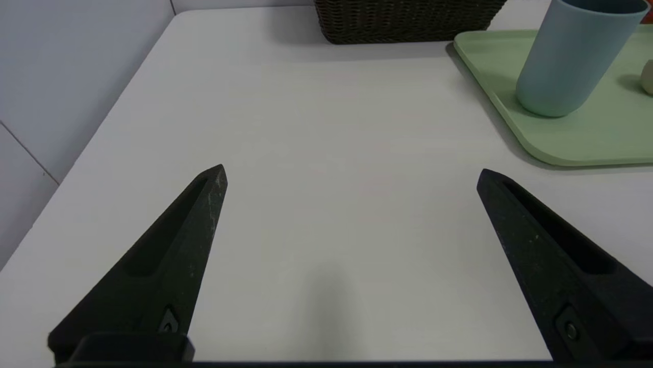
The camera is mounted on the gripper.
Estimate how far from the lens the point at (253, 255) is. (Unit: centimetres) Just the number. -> 24.2
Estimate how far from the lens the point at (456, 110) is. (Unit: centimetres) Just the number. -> 35.7
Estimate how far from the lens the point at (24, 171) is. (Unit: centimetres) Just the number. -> 27.7
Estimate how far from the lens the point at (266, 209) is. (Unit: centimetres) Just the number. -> 27.1
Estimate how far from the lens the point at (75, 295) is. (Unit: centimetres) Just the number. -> 22.3
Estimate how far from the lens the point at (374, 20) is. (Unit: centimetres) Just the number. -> 43.7
